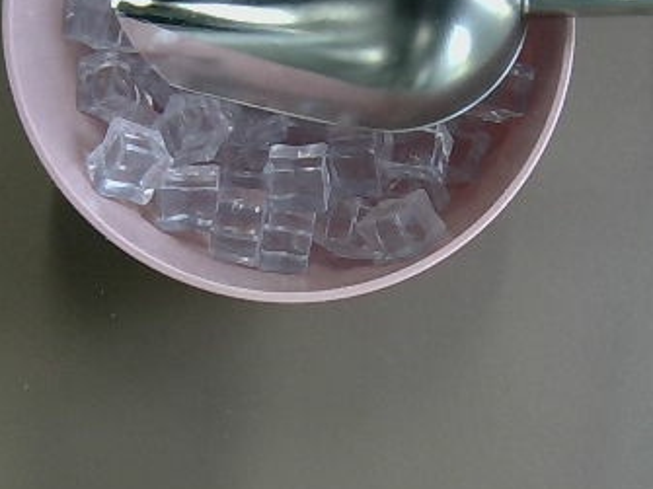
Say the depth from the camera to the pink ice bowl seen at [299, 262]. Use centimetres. 35.6
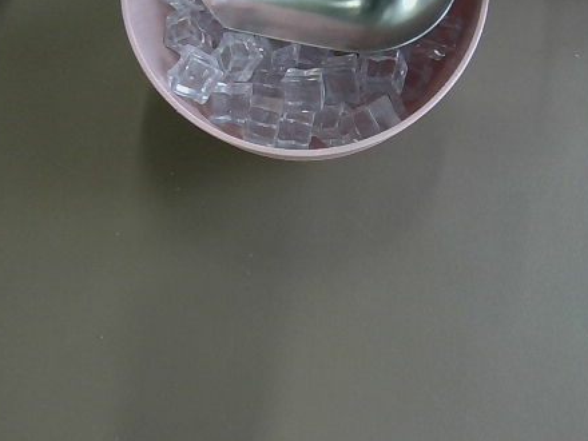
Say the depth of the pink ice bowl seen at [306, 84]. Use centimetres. 36.6
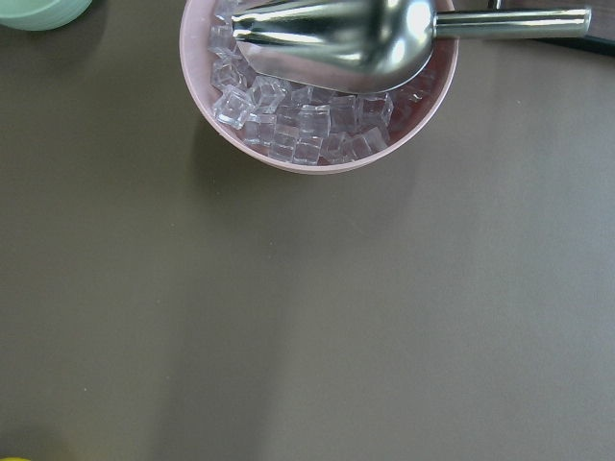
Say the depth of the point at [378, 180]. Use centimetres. 39.9
